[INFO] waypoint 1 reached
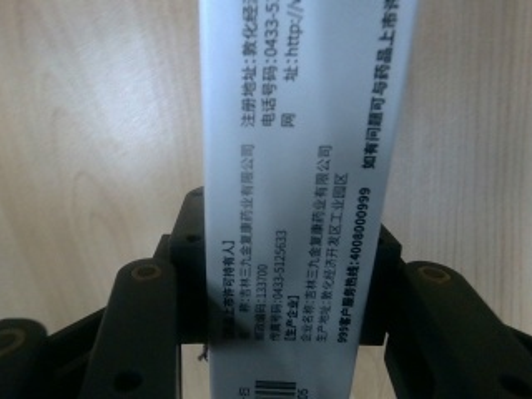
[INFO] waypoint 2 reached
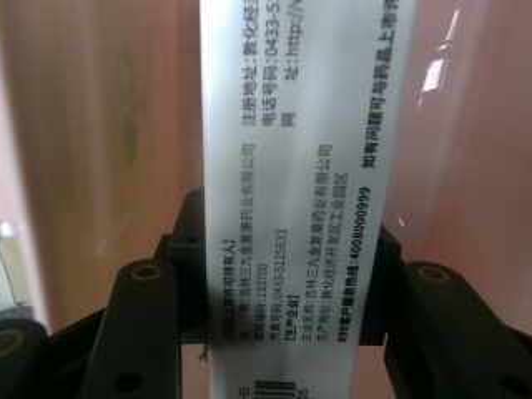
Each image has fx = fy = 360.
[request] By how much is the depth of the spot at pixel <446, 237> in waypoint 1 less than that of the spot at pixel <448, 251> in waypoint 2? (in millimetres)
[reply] 28
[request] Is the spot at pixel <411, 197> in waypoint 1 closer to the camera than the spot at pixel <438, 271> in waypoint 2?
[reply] No.
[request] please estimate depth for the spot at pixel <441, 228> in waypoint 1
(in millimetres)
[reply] 181
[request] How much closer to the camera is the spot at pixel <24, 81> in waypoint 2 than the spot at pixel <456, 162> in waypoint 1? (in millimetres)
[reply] 98
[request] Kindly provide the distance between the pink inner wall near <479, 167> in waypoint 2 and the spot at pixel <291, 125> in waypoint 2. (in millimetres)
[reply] 164
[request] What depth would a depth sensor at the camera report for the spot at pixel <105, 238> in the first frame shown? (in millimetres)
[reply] 177
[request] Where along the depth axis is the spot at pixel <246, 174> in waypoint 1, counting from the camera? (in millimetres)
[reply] 64
